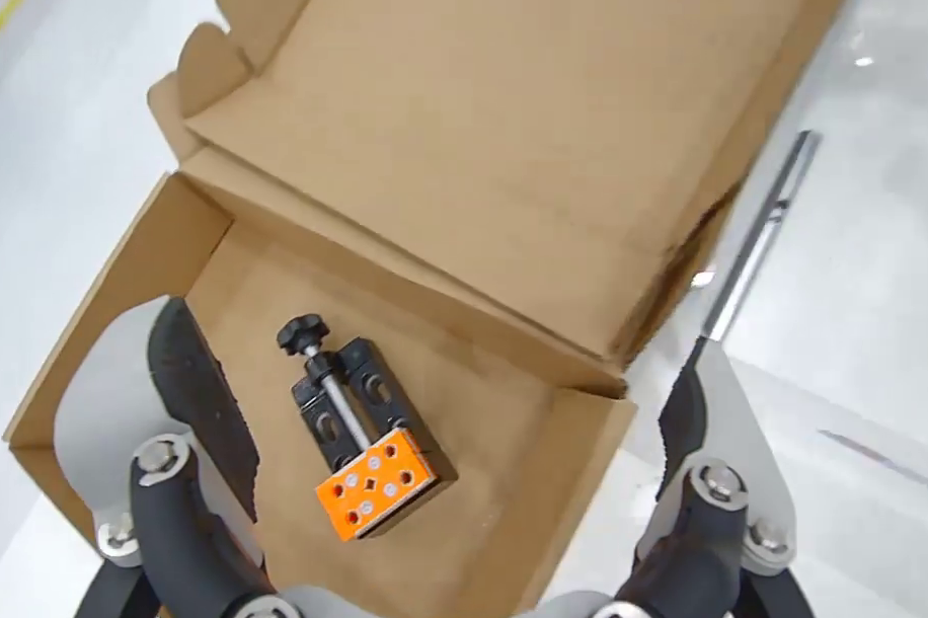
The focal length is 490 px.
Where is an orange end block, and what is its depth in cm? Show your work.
Location: (391, 471)
Edge pixels: (329, 515), (420, 452)
Span in the image = sqrt((420 - 329)**2 + (515 - 452)**2) = 111 px
Real span ~ 5.8 cm
Depth = focal length * real span / span in the image = 490 * 5.8 / 111 = 25.6 cm
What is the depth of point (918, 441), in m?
0.227
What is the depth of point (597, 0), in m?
0.276
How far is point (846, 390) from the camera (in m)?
0.242
